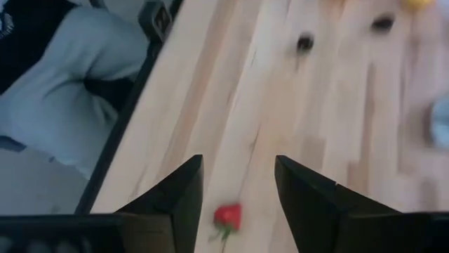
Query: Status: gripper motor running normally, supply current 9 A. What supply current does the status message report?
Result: The reported supply current is 9 A.
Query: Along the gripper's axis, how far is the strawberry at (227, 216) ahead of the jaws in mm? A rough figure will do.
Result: 128 millimeters
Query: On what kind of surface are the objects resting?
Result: They are resting on a light-coloured wooden surface.
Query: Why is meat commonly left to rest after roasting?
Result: Resting helps the meat retain its juices when it is carved.
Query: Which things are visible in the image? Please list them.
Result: Gripper fingers, small red object, two small dark objects, yellow item, bluish item, wooden surface, person's legs
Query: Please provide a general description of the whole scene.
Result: A dark two-fingered gripper is positioned above a light wooden surface, with a small red object near its fingers. Two small dark objects and partially visible yellow and bluish items lie farther away. Part of a person in grey trousers appears at the upper left.
